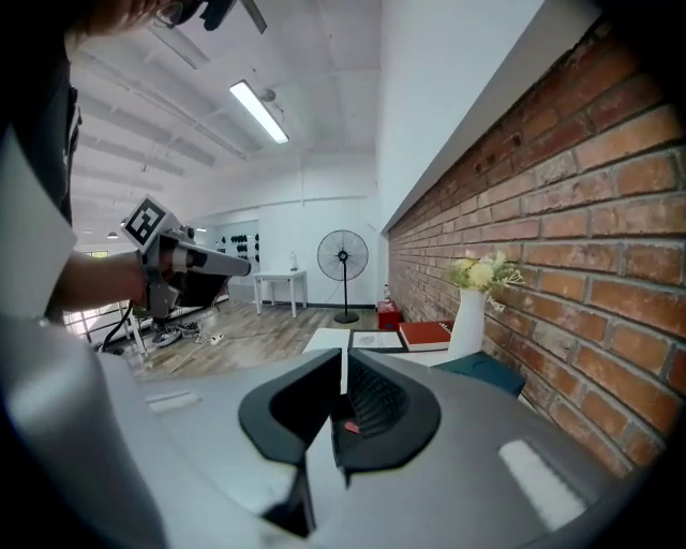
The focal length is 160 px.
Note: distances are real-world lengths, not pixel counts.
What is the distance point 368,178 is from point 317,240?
1.511m

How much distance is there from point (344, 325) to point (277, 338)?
0.999 m

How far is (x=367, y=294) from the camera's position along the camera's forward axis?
9.820ft

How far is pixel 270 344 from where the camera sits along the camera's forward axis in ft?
5.657

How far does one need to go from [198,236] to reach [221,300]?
244.4 cm

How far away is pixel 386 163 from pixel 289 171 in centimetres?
223.8

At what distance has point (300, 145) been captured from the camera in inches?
103.15

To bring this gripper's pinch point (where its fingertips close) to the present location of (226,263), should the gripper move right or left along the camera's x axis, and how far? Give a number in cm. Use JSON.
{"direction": "left", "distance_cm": 15.8}

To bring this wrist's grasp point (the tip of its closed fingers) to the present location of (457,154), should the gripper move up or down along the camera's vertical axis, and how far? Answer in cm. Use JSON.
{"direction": "up", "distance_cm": 45.7}

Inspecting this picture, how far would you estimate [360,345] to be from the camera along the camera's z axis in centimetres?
52.9

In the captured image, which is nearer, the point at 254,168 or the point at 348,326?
the point at 348,326

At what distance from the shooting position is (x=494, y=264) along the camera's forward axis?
0.304 m

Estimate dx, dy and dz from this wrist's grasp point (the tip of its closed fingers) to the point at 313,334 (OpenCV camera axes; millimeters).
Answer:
(-438, 844, 1982)

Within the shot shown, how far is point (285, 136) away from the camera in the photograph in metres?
1.919

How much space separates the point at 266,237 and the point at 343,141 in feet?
7.984

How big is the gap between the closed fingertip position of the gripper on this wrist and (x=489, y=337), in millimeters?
556

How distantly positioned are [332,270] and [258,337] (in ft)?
4.857

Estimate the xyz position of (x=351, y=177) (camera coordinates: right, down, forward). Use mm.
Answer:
(95, -1717, 2791)

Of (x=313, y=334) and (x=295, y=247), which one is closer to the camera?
(x=313, y=334)

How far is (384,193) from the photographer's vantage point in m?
1.906

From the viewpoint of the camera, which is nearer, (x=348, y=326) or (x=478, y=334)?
(x=478, y=334)

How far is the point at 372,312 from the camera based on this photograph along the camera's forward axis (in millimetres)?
2864

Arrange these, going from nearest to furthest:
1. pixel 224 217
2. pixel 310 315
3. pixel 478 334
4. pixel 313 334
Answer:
pixel 478 334 → pixel 313 334 → pixel 310 315 → pixel 224 217

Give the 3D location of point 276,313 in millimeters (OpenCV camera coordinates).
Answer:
(-1287, 829, 2763)

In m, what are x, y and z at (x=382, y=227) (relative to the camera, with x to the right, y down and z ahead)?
(0.536, -0.605, 2.313)

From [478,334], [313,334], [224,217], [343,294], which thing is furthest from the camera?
[224,217]

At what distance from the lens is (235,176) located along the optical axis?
305.8cm
